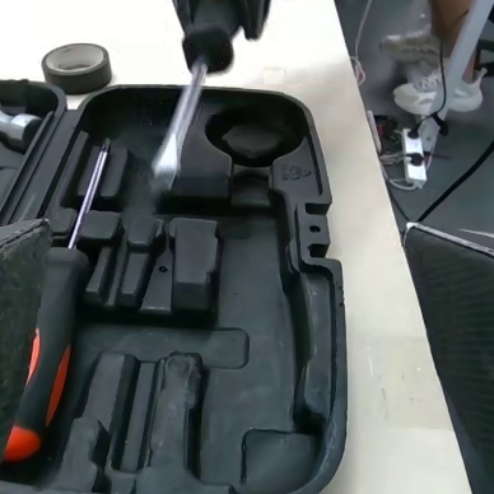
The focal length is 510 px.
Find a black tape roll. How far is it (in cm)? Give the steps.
Pixel: (79, 69)
Edge pixels: (42, 68), (110, 68)
Size in the image = 110 - 42 = 68 px
Real size: about 4.8 cm
Distance from the camera = focal length * real size / size in the image = 510 * 4.8 / 68 = 36.0 cm
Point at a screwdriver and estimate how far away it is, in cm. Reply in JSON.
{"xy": [68, 264], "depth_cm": 22.0}
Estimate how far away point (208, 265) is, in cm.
22.4
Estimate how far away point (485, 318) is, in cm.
7.3
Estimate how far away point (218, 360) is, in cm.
21.5
